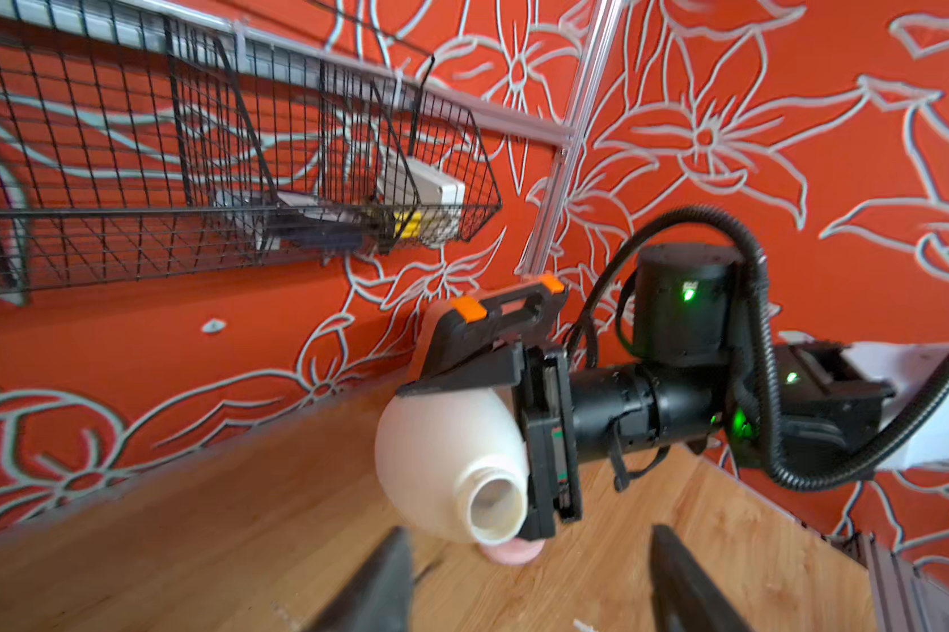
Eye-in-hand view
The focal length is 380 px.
Prompt: How far away from the viewer does the white bottle at x=450, y=444 sit?
1) 5.7 cm 2) 16.3 cm 3) 9.6 cm
Response: 2)

Prompt: need to line the fingers up with the white bottle at x=450, y=444, which way, left or right?
1) right 2) left
Response: 2)

